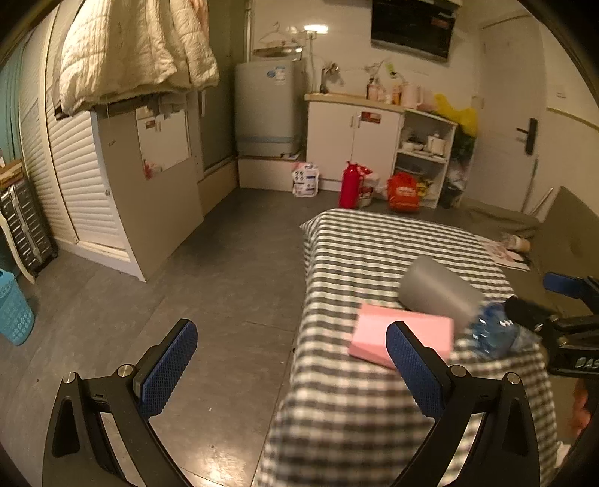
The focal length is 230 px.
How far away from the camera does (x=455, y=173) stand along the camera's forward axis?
1.659m

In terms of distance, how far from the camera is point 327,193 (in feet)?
6.071

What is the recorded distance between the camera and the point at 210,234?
4.329ft

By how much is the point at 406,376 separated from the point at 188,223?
4.603 feet

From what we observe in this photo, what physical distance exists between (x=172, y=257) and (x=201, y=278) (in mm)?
272

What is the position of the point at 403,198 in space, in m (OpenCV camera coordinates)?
(0.845, -0.429, 1.544)

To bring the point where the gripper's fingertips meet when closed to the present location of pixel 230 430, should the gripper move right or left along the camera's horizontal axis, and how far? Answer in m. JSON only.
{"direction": "left", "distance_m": 0.178}

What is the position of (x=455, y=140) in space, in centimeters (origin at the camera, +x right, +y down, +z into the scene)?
(139.4, -97.4, 138.9)

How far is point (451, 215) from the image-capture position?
5.561 feet

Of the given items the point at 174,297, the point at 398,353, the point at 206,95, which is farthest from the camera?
the point at 206,95

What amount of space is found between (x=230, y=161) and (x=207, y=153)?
29.8 centimetres

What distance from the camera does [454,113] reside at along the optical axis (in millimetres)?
1297

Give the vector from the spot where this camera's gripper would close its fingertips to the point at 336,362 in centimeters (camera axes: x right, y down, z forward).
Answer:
(4.8, 7.4, 8.5)

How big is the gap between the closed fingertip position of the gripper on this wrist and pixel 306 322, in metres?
0.138

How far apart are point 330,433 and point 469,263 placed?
1.280 feet

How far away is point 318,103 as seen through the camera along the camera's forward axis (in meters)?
1.447

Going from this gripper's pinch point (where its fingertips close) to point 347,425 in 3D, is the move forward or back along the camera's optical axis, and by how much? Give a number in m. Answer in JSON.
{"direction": "forward", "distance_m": 0.032}

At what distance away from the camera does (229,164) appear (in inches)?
66.66

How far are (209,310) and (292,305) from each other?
1.118ft

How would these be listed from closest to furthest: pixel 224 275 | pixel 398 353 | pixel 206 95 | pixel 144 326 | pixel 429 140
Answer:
pixel 398 353, pixel 144 326, pixel 224 275, pixel 206 95, pixel 429 140

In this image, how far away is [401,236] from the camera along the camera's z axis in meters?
0.405

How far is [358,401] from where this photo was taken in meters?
0.182

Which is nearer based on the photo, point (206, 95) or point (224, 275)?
point (224, 275)

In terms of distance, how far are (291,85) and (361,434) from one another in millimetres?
1803

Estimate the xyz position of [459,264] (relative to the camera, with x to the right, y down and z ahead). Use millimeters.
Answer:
(313, 15, 344)

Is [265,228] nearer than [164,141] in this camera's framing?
No

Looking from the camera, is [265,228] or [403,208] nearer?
[265,228]
